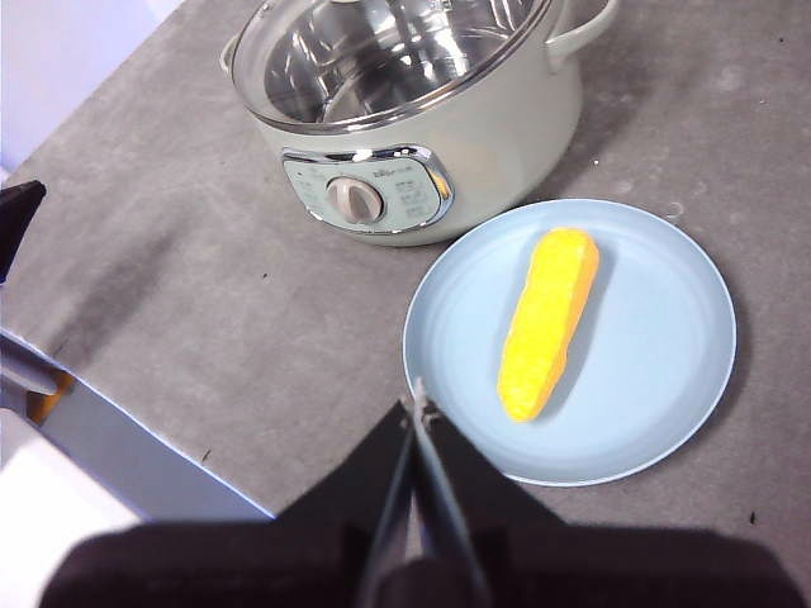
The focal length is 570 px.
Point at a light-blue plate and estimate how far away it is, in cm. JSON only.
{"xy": [651, 348], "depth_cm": 34.9}
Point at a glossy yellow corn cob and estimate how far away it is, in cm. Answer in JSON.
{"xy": [564, 262], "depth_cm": 35.8}
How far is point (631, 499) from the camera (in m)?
0.313
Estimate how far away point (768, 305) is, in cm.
34.5
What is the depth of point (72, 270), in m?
0.588
